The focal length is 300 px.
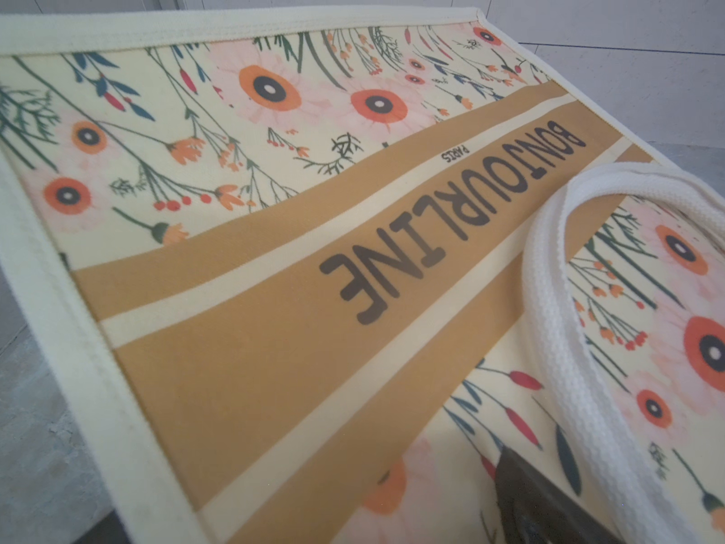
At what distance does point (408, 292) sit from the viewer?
0.356 ft

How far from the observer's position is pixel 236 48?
141 mm

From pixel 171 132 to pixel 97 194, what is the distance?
0.034 m

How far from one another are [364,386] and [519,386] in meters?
0.055

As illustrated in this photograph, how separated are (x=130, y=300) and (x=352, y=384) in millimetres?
64

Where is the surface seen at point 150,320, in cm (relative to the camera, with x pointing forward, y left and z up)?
(7.7, 5.6, -1.2)

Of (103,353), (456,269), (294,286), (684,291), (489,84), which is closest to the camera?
(103,353)

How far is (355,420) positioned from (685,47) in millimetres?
462

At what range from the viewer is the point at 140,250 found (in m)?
0.085

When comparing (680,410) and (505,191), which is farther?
(505,191)

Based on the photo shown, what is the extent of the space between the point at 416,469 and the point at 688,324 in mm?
134

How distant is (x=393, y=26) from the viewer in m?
0.207

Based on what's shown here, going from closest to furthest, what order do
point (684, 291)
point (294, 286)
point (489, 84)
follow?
point (294, 286) < point (684, 291) < point (489, 84)

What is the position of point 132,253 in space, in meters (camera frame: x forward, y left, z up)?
(0.084, 0.066, 0.005)

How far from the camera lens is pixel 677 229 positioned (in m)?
0.166

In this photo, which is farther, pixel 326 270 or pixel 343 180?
pixel 343 180

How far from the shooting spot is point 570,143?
0.190 metres

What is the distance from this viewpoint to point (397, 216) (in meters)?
0.125

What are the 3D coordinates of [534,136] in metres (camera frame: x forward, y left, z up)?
(0.185, -0.100, 0.074)

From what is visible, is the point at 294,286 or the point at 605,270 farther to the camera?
the point at 605,270

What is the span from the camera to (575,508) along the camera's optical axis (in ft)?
0.222

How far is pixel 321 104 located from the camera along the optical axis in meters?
0.146

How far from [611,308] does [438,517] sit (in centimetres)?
10.4
